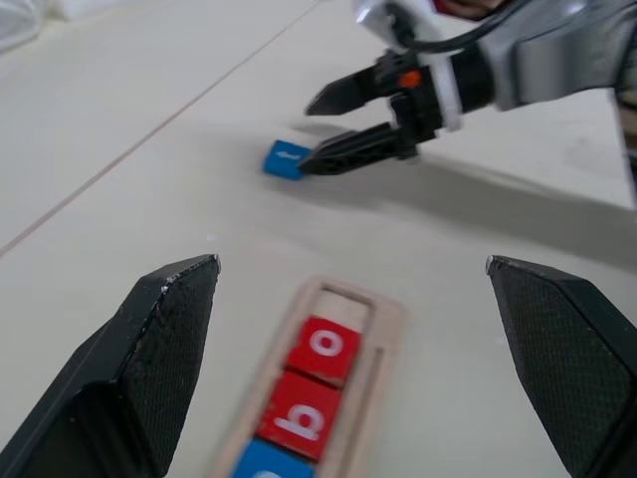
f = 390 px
Tell me how wide the red block at x=297, y=418 is. Give it in cm. Answer in JSON.
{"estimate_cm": 3.0}
Of the two, the blue block at x=284, y=158 and the red block at x=297, y=418, which is closest to the camera? Answer in JSON.
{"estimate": "red block"}
